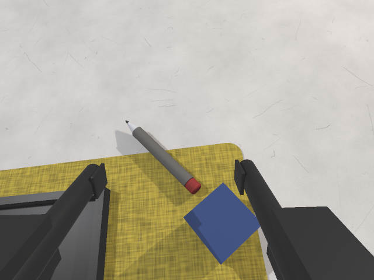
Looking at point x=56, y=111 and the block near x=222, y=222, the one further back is point x=56, y=111.
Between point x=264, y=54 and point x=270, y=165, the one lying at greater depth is point x=264, y=54.
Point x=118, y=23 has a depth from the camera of 31 cm.
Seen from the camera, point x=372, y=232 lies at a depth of 17 cm.
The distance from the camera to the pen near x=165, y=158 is 20 cm.
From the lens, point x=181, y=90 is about 25 cm away.
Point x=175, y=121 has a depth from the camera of 24 cm.
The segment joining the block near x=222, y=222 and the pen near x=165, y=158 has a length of 8 cm.
